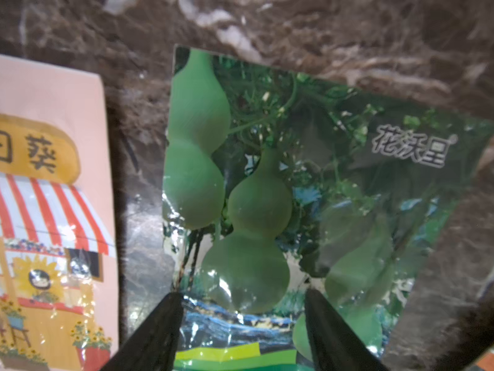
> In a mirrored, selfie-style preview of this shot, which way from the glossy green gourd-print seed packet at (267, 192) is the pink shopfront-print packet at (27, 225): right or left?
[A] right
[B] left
[A] right
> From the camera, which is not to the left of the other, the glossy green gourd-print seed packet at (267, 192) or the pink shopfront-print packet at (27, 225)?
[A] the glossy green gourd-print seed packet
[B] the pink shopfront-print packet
[A] the glossy green gourd-print seed packet
